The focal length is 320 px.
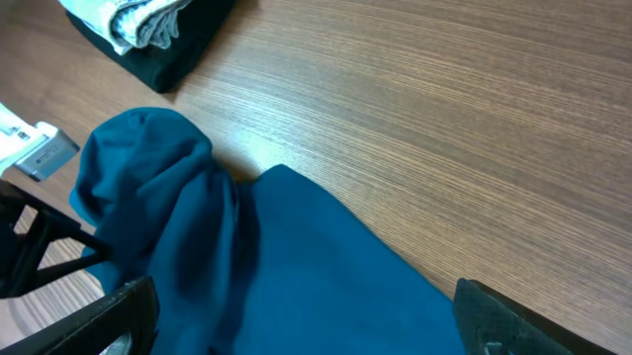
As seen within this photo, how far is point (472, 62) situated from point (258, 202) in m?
0.25

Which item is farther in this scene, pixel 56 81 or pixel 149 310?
pixel 56 81

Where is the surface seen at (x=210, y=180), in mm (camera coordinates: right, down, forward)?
(-104, 3, 315)

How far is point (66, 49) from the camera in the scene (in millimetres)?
520

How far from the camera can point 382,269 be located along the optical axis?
276mm

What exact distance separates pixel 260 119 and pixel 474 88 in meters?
0.22

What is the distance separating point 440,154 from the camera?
289mm

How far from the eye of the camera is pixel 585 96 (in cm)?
26.6

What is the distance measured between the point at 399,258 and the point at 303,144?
0.15 m

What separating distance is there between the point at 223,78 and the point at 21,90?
0.40 metres

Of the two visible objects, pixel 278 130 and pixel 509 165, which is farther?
pixel 278 130

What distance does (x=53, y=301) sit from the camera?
1.252 feet

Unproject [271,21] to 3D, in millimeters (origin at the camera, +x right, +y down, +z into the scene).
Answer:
(-55, -194, 395)

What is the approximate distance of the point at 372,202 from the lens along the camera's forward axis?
0.30m

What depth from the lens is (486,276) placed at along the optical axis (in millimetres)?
253

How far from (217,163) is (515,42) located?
312 millimetres

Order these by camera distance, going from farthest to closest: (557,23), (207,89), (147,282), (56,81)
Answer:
1. (56,81)
2. (207,89)
3. (557,23)
4. (147,282)

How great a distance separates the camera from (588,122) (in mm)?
260

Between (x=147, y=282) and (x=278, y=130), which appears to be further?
(x=278, y=130)

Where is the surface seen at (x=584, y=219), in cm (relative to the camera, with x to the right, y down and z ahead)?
(20.4, 3.2, 24.4)

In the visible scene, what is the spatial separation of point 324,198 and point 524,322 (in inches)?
9.65

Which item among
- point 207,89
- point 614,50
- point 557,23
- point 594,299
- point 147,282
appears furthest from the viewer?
point 207,89

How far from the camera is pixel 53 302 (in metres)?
0.38
